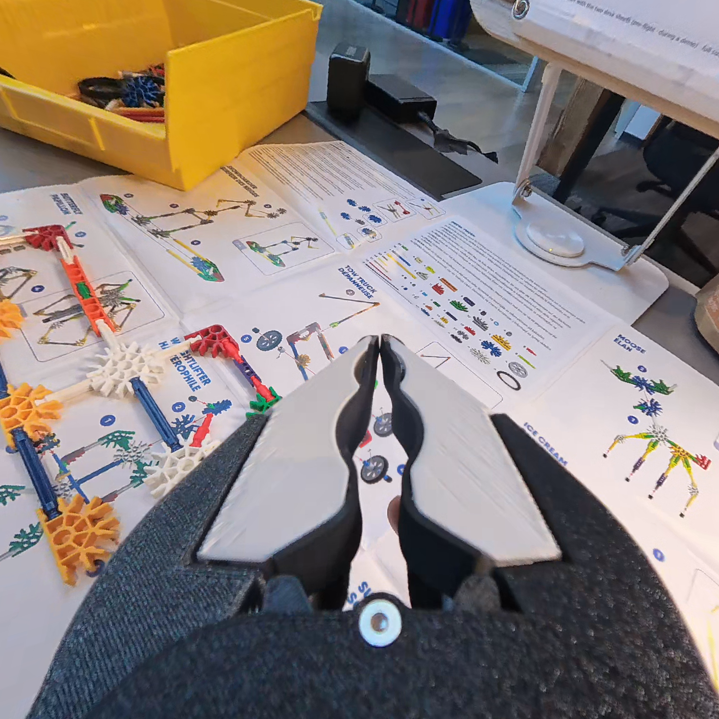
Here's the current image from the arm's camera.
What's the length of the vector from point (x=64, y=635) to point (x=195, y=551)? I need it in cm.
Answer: Somewhere around 14.3 cm.
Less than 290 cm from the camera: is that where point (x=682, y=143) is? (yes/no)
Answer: Yes.
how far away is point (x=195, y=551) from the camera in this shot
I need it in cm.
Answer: That's 6.5 cm.
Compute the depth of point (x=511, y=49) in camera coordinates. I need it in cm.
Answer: That's 417.8 cm.
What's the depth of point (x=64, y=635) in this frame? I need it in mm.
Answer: 150 mm, roughly.
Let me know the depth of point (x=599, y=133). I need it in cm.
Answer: The camera is 163.6 cm from point (x=599, y=133).
